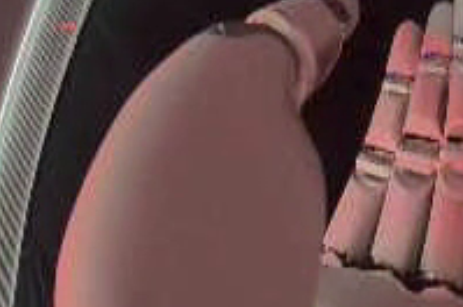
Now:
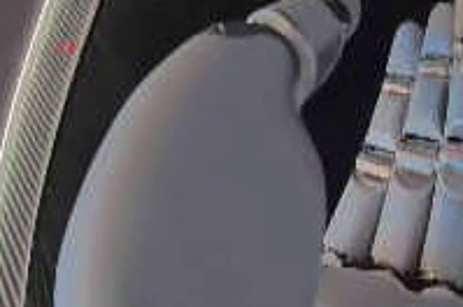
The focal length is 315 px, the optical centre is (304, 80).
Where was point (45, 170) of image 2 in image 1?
[40, 147]
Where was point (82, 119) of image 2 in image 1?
[79, 99]
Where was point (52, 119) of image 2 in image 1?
[49, 98]
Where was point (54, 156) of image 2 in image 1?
[50, 135]
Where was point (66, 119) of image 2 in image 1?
[63, 99]
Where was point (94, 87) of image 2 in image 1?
[92, 67]
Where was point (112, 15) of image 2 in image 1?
out of view
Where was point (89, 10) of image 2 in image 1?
out of view
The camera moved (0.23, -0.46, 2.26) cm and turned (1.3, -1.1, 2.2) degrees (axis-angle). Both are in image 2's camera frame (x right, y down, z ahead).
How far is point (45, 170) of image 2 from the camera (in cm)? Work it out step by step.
Same point in image 1: (40, 147)
Lens distortion: too large to triangulate
Depth ≈ 102.7 cm
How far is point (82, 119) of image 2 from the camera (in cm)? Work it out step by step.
Same point in image 1: (79, 99)
Lens distortion: too large to triangulate
Depth ≈ 100.5 cm
